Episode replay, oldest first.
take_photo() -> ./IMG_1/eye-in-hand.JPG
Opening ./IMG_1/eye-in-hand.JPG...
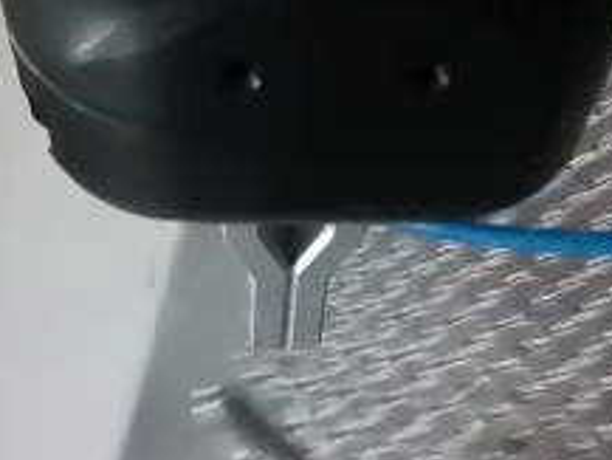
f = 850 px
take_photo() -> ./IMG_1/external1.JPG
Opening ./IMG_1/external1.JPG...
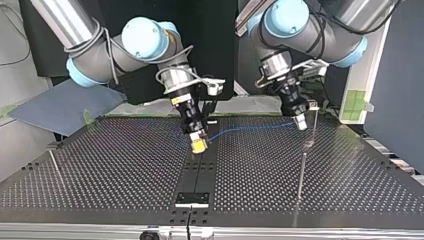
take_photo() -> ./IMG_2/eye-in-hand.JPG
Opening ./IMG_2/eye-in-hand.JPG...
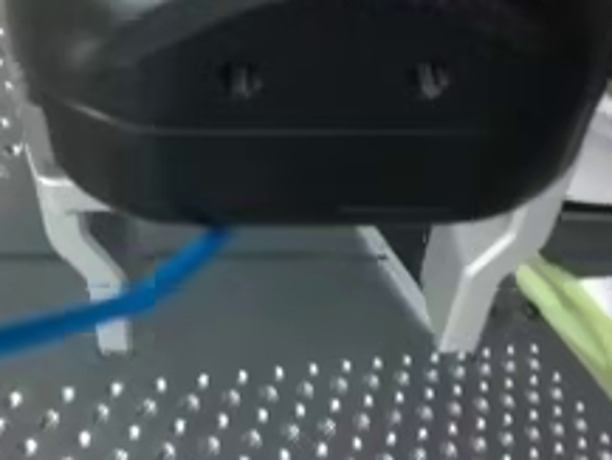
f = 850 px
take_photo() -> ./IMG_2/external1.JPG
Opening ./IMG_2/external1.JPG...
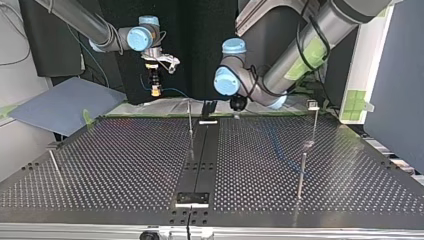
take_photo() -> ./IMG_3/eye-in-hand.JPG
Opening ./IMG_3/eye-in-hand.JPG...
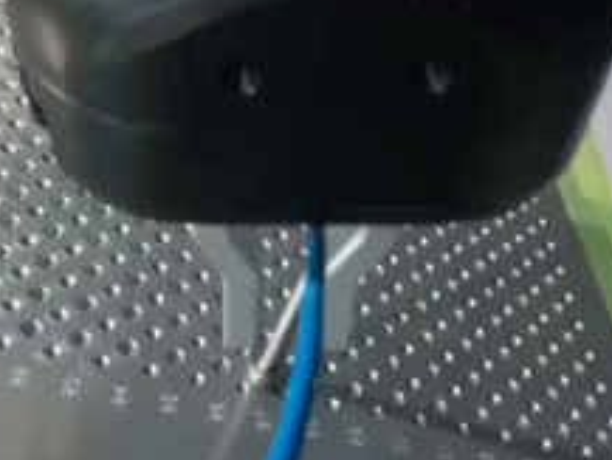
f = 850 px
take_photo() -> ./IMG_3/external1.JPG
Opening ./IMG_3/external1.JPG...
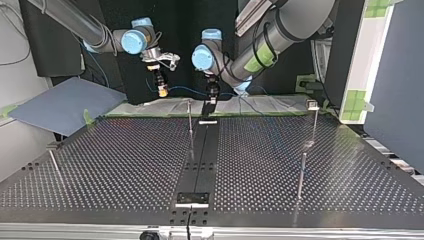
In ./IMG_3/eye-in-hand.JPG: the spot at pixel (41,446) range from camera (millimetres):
301
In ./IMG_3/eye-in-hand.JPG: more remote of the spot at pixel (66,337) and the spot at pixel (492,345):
spot at pixel (492,345)
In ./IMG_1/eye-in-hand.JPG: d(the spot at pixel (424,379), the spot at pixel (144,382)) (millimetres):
131
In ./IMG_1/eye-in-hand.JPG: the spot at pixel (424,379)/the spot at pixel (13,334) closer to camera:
spot at pixel (424,379)
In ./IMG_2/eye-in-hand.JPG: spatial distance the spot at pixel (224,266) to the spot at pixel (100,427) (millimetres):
124
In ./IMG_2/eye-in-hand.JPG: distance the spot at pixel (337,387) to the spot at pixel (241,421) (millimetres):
64
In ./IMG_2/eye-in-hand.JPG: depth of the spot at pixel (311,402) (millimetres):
363
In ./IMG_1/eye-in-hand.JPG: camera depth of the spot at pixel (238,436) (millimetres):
373
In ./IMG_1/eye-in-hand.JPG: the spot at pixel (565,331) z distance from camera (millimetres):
358
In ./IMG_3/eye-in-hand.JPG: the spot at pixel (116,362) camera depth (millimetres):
340
